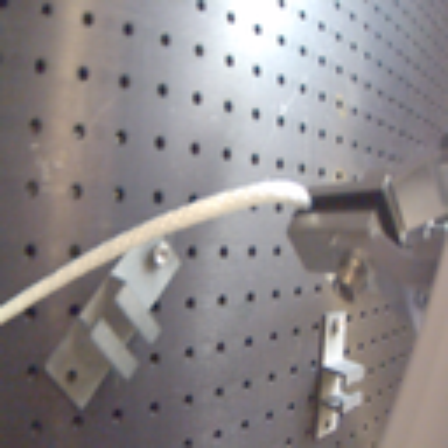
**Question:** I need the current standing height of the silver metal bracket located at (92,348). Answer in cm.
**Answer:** I'd say 2.9 centimeters.

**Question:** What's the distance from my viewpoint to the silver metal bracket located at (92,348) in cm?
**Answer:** The depth is 19.0 centimeters.

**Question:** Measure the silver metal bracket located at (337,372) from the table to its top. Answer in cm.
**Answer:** I'd say 2.8 centimeters.

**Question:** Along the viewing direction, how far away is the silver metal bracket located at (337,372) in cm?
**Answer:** Approximately 29.8 centimeters.

